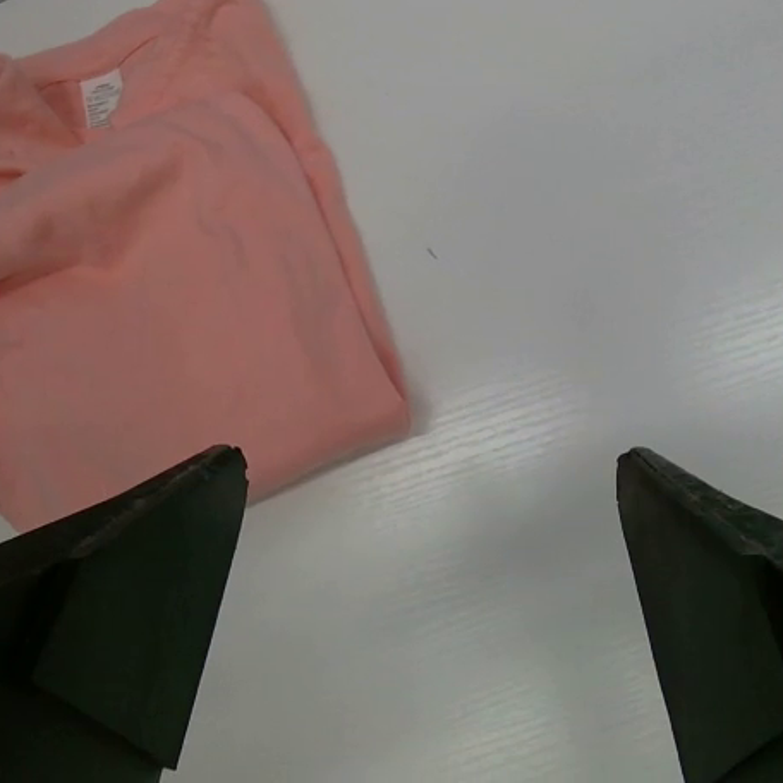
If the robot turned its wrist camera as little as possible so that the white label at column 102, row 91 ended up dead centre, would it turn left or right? left
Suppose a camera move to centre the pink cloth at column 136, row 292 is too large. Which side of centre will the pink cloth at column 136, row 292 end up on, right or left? right
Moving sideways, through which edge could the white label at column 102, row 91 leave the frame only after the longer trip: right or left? right
